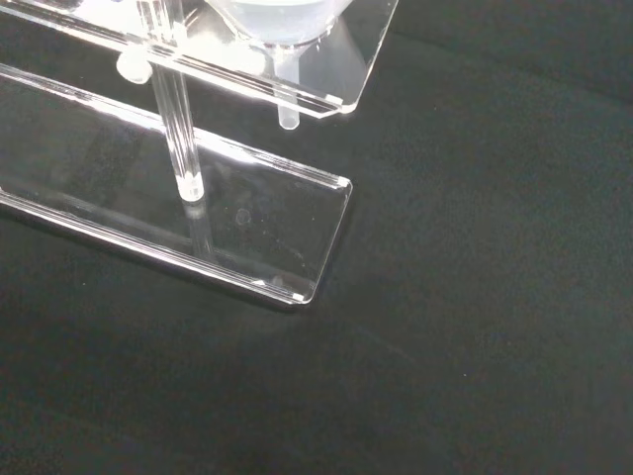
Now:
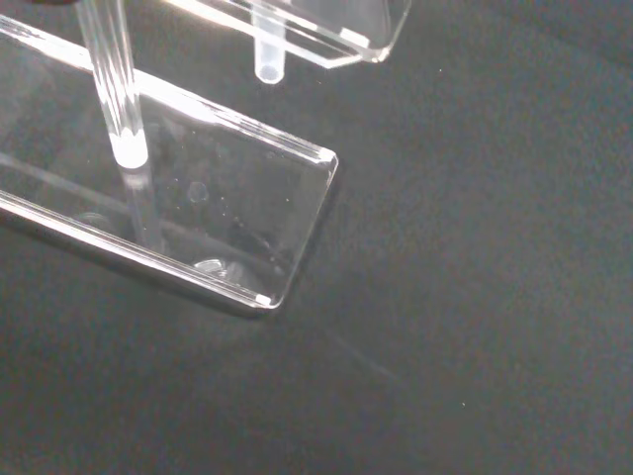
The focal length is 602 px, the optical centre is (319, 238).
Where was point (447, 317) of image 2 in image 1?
[448, 306]
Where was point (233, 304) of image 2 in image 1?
[274, 302]
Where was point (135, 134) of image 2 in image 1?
[194, 175]
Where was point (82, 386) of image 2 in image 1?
[162, 367]
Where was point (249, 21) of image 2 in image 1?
[272, 94]
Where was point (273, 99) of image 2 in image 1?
[299, 141]
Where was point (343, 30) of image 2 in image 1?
[327, 95]
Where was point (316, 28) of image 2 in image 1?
[312, 96]
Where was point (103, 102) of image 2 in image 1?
[172, 153]
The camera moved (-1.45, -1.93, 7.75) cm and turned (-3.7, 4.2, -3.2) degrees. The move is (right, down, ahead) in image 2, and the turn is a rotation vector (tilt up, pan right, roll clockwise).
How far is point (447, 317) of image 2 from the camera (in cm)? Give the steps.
Match in image 1: (448, 306)
Lens distortion: small
Corrected for the turn = (448, 306) rotated by (3.7, -4.2, 3.2) degrees = (399, 272)
Shift in x = 399 − 447 = -48 px
Pixels from centre = 399 − 319 = 80 px
Depth = (focal length × move right − pixels from centre × move ahead) ÷ shift = (602 × (-1.45) − 80 × 7.75) ÷ (-48) = (-872.9 − 620) ÷ (-48) = -1492.9 ÷ (-48) = 31.1 cm
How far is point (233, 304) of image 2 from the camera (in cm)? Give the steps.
Match in image 1: (274, 302)
Lens distortion: small
Corrected for the turn = (274, 302) rotated by (3.7, -4.2, 3.2) degrees = (227, 259)
Shift in y = 259 − 304 = -45 px
Pixels from centre = 259 − 238 = 21 px
Depth = (focal length × move down − pixels from centre × move ahead) ÷ shift = (602 × (-1.93) − 21 × 7.75) ÷ (-45) = (-1161.86 − 162.75) ÷ (-45) = -1324.61 ÷ (-45) = 29.4 cm
